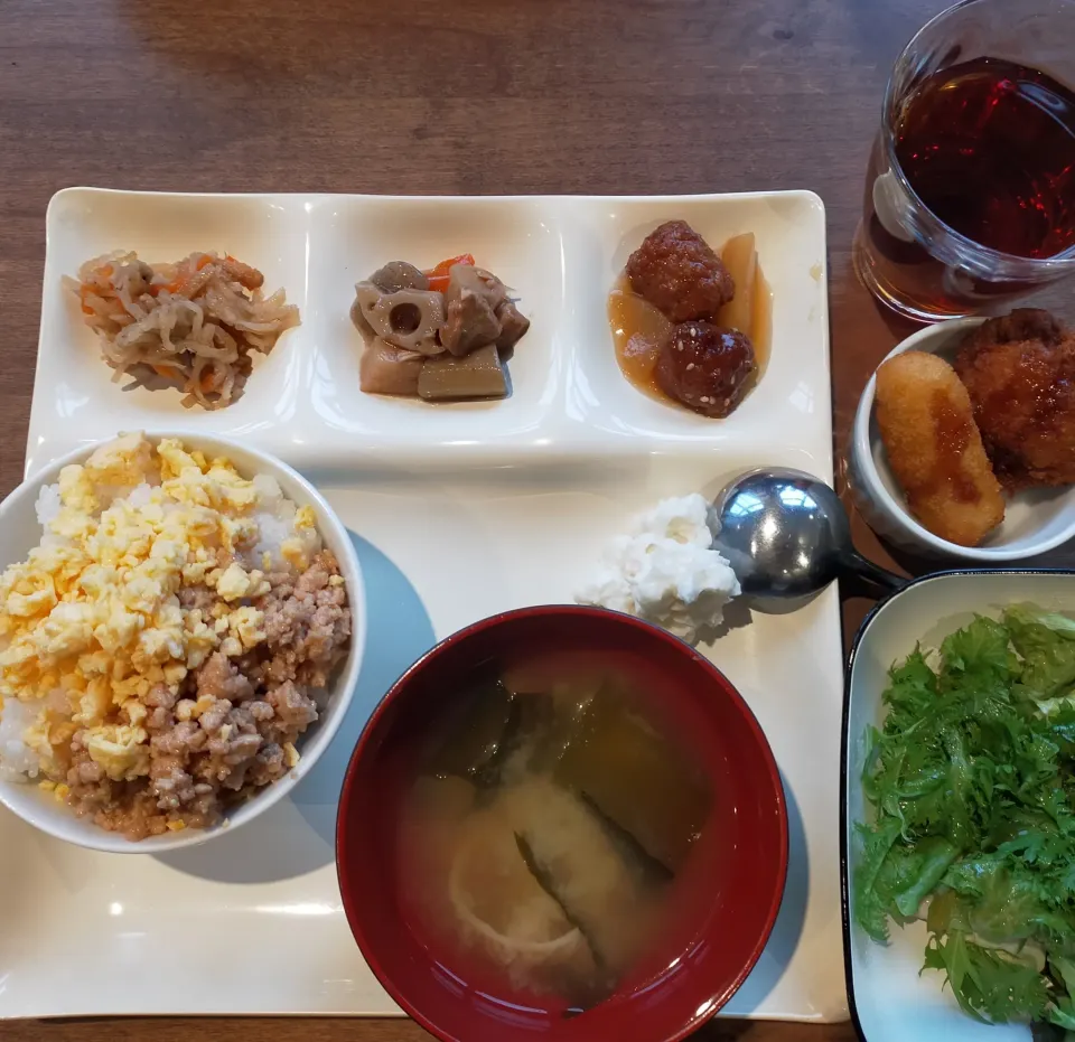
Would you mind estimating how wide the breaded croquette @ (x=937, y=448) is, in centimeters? 2.7 centimeters
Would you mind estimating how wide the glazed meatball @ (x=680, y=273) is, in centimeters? 3.1 centimeters
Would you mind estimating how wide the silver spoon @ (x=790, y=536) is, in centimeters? 3.8 centimeters
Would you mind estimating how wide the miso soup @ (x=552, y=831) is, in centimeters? 9.3 centimeters
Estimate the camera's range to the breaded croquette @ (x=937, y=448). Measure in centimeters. 34.1 centimeters
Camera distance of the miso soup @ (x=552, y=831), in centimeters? 31.7 centimeters
